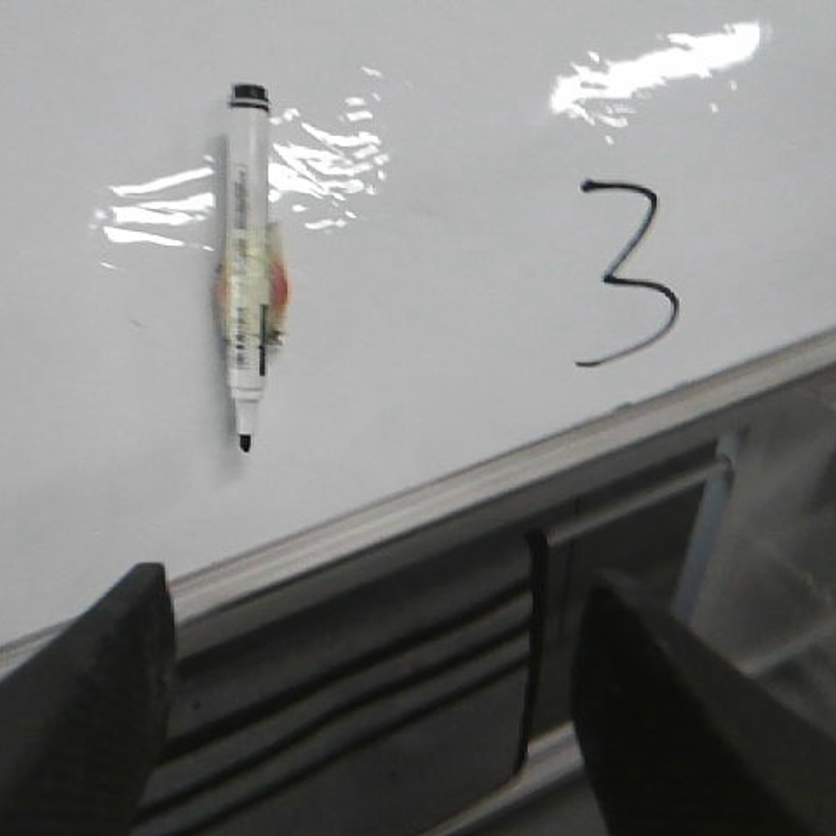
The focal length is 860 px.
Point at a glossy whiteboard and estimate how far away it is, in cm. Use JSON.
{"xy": [26, 439], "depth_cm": 32.6}
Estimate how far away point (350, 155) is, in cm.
35.3
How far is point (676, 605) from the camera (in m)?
0.661
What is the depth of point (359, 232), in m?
0.359
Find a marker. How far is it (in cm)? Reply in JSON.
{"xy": [248, 300], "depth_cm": 33.0}
